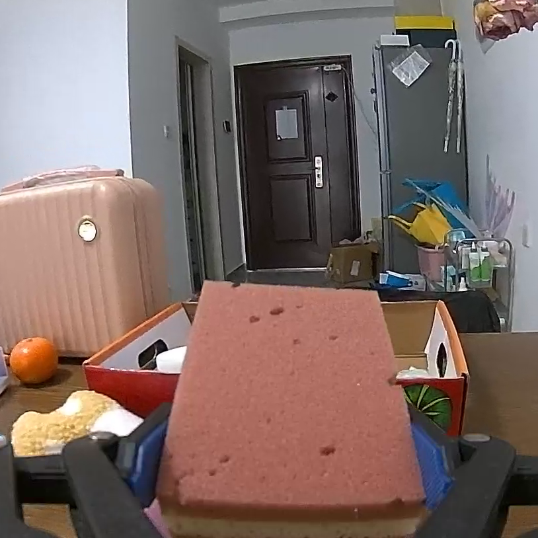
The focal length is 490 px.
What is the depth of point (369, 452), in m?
0.116
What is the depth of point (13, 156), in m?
2.828
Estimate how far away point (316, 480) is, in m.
0.109
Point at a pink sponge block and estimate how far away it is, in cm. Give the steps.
Pixel: (289, 442)
Edges: (171, 413), (408, 417)
Size in the image = sqrt((408 - 171)^2 + (417 - 413)^2) = 237 px
Real size ≈ 6.2 cm
Distance = focal length * real size / size in the image = 490 * 6.2 / 237 = 12.8 cm
